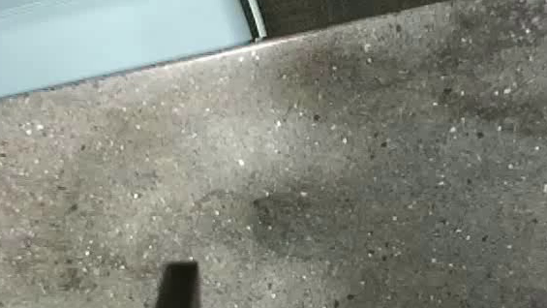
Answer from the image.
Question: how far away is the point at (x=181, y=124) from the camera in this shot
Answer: 37.9 cm

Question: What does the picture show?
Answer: It shows a close view of a mostly bare, speckled grey-brown surface with a pale blue panel beyond its edge.

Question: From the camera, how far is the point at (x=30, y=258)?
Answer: 39.9 cm

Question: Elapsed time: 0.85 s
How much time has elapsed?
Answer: The elapsed time is 0.85 s.

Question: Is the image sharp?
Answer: No, it's somewhat blurry.

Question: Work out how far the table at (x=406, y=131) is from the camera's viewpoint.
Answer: 37.7 cm

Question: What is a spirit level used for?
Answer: Checking if a surface is level

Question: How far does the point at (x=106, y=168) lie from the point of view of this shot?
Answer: 38.6 cm

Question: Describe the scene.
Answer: A speckled grey-brown surface fills most of the view, with light and dark flecks and some darker patches. A pale blue panel lies beyond its edge at the top left, next to a dark area. A blurry dark object pokes in at the bottom, probably part of the gripper.

